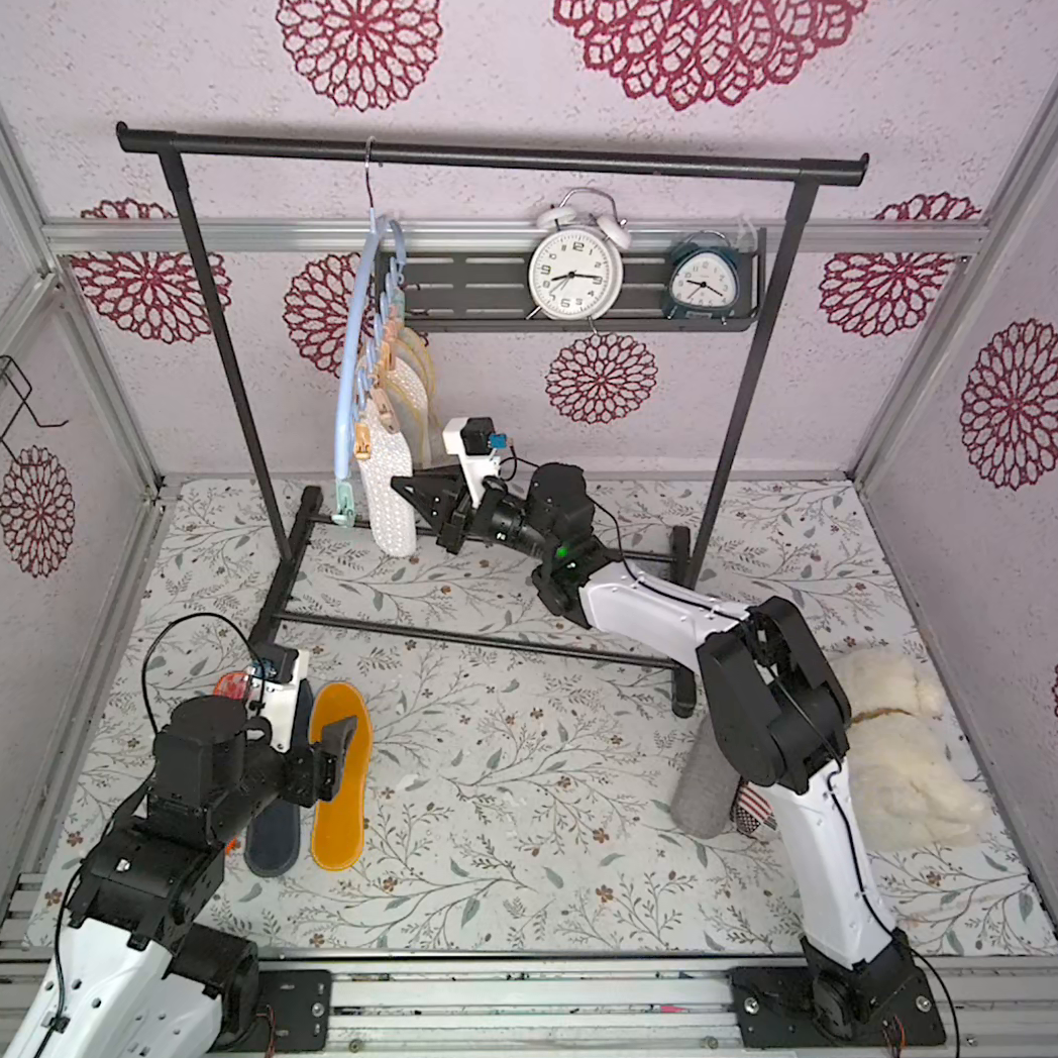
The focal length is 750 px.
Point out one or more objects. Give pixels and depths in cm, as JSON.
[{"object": "small green alarm clock", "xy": [705, 283], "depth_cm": 91.5}, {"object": "white twin-bell alarm clock", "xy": [575, 268], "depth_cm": 89.1}]
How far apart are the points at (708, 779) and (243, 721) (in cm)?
55.7
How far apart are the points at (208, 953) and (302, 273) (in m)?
0.799
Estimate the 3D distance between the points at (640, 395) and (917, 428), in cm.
42.4
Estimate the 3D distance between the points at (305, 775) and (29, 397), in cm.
56.7
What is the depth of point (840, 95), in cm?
84.3
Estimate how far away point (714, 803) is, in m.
0.862
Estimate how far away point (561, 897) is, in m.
0.827
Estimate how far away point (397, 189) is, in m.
0.920
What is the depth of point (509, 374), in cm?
113.5
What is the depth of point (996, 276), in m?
0.963
